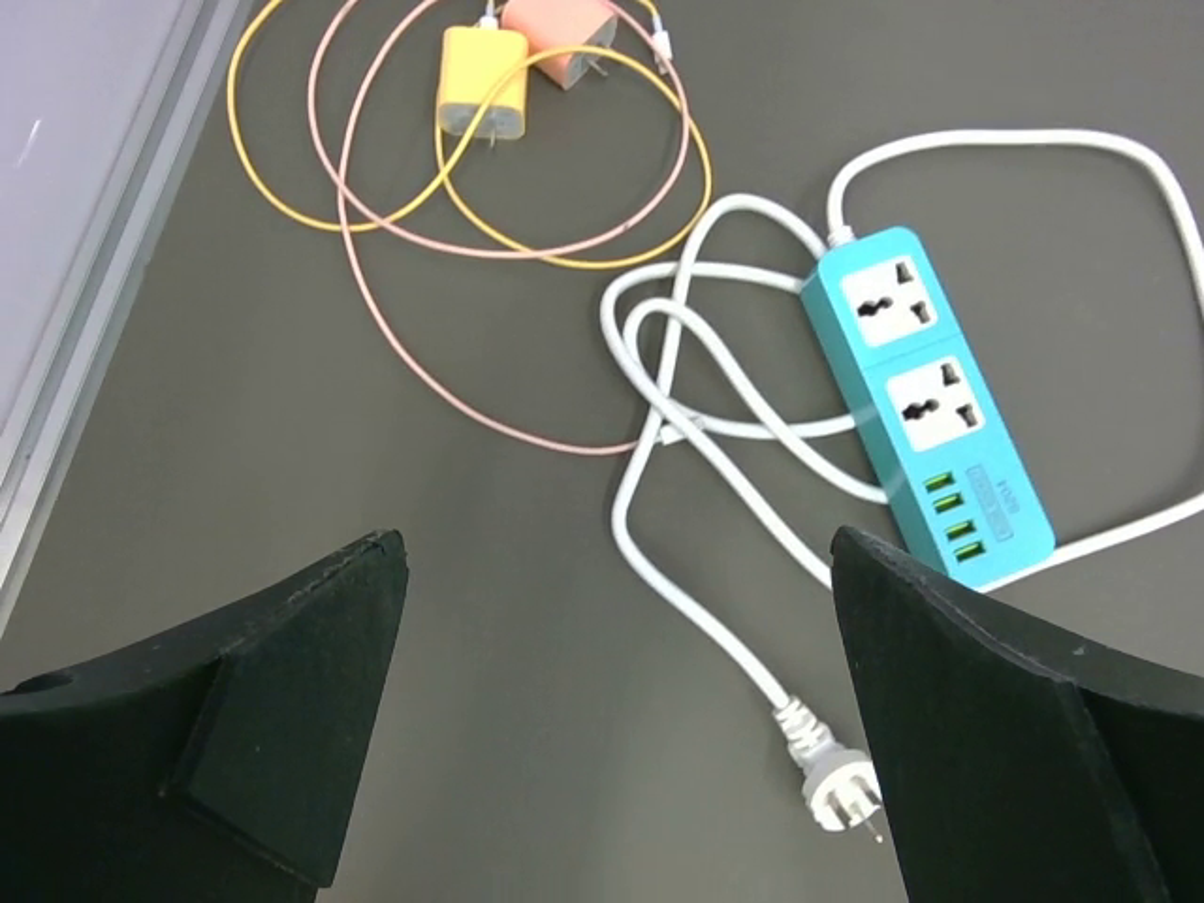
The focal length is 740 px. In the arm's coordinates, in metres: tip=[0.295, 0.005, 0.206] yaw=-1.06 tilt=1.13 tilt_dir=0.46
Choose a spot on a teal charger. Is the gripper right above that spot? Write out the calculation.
Teal charger: at (967, 512)
Spot straight below the gripper: (579, 599)
Offset right in the picture ~ 0.160 m
Offset up in the picture ~ 0.034 m
Picture right, in the arm's axes = (cos(yaw), sin(yaw)) = (cos(-1.06), sin(-1.06)) = (0.489, -0.872)
Picture up, in the arm's axes = (-sin(yaw), cos(yaw)) = (0.872, 0.489)
Move = offset right * picture right + offset up * picture up = 0.160 * (0.489, -0.872) + 0.034 * (0.872, 0.489) = (0.108, -0.123) m
New position = tip + move = (0.295, 0.005) + (0.108, -0.123) = (0.403, -0.118) m
Distance to move = sqrt(0.108**2 + (-0.123)**2) = 0.164 m
Lined up (within 0.02 m)? 0.164 >= 0.02, so no
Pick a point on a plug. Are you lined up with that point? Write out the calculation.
Plug: at (550, 29)
Spot straight below the gripper: (579, 599)
Offset right in the picture ~ -0.021 m
Offset up in the picture ~ 0.271 m
Picture right, in the arm's axes = (cos(yaw), sin(yaw)) = (cos(-1.06), sin(-1.06)) = (0.489, -0.872)
Picture up, in the arm's axes = (-sin(yaw), cos(yaw)) = (0.872, 0.489)
Move = offset right * picture right + offset up * picture up = -0.021 * (0.489, -0.872) + 0.271 * (0.872, 0.489) = (0.226, 0.151) m
New position = tip + move = (0.295, 0.005) + (0.226, 0.151) = (0.521, 0.156) m
Distance to move = sqrt(0.226**2 + 0.151**2) = 0.272 m
Lined up (within 0.02 m)? 0.272 >= 0.02, so no
